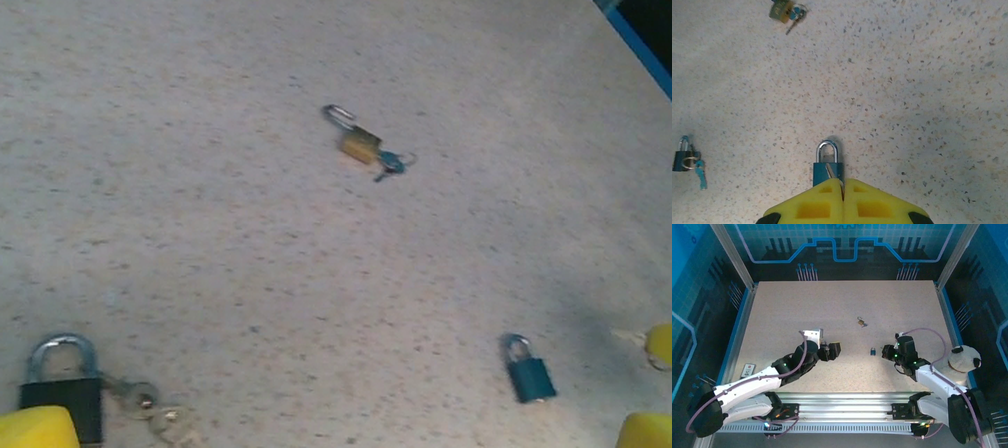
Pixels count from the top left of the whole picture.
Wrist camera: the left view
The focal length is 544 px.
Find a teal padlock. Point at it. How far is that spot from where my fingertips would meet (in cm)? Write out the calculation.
Where the fingertips would meet: at (343, 441), depth ~ 9.3 cm
Teal padlock: at (532, 371), depth ~ 32.6 cm
Forward = object depth - fingertip depth = 32.6 - 9.3 = 23.3 cm
Right of the fingertips ~ 11.7 cm
Down from the fingertips ~ 4.4 cm
Distance = sqrt(forward**2 + right**2 + down**2) = sqrt(23.3**2 + 11.7**2 + 4.4**2) = 26.4 cm
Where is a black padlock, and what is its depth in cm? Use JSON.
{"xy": [63, 390], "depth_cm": 22.3}
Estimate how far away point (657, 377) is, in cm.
37.8
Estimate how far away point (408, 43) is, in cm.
49.1
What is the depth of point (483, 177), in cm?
42.5
